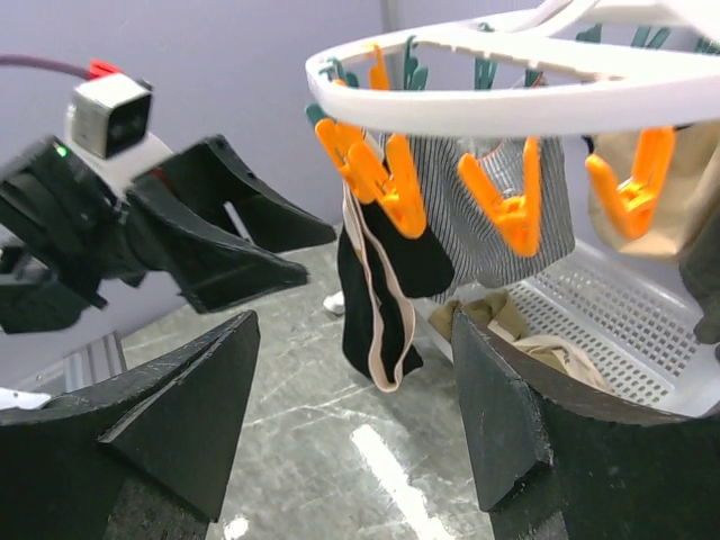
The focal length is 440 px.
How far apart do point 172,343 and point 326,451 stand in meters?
0.366

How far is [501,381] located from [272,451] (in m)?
0.568

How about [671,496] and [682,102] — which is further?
[682,102]

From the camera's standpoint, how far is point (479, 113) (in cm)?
16.6

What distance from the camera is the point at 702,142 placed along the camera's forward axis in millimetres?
461

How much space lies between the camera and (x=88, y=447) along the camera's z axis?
0.198 feet

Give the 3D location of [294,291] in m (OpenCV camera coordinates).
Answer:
(-0.137, 0.045, 0.812)

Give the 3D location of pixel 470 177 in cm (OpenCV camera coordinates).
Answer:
(4.5, -4.0, 19.3)

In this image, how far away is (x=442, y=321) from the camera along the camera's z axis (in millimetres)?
641

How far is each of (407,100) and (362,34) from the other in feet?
2.300

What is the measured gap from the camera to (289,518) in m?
0.525

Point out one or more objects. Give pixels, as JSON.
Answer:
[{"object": "orange clothespin", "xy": [383, 186]}]

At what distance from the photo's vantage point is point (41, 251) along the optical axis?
32.4 cm

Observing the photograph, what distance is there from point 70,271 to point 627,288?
0.617m

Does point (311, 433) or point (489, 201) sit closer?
point (489, 201)

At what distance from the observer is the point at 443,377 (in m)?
0.626

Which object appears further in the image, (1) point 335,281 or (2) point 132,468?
(1) point 335,281

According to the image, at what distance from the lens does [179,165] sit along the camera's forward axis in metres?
0.315
